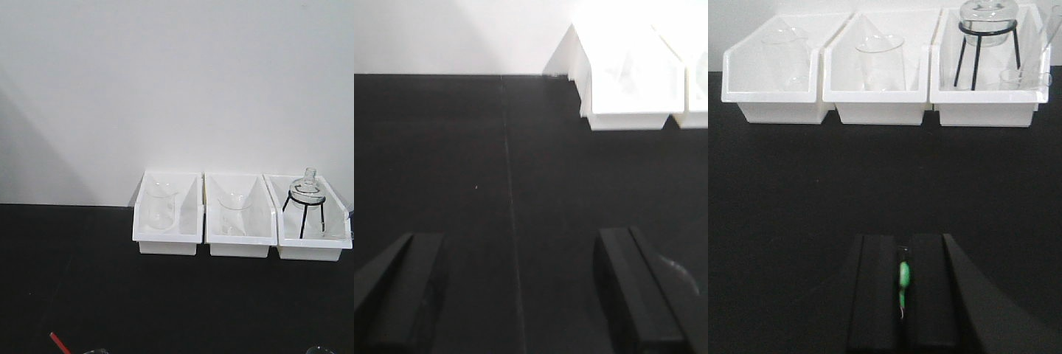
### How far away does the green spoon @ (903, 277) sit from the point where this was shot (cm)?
~9.4 cm

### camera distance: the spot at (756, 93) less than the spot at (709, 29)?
Yes

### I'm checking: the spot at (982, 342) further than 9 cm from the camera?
No

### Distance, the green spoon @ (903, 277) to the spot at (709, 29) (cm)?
~80.7 cm

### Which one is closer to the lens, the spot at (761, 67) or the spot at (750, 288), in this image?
The spot at (750, 288)

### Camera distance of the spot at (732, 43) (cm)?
~75.3 cm

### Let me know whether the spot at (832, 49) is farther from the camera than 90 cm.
No

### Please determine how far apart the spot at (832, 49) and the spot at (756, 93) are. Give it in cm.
~13.2 cm

